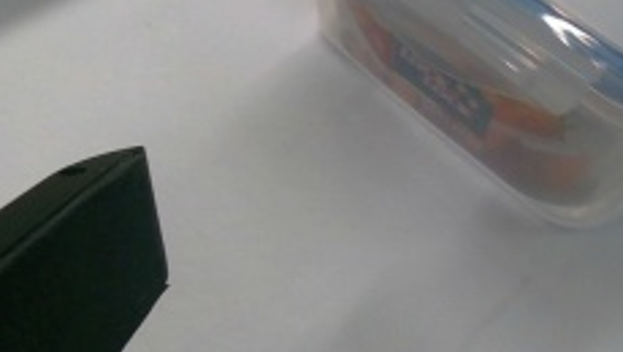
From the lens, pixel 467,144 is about 16.8 cm away.
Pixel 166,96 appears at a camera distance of 19.0 cm.
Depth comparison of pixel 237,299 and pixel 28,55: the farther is pixel 28,55.
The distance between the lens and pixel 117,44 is 20.2 cm.
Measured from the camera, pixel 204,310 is 15.2 cm away.
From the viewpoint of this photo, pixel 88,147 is 18.1 cm away.
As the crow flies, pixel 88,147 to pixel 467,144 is 11.0 cm.
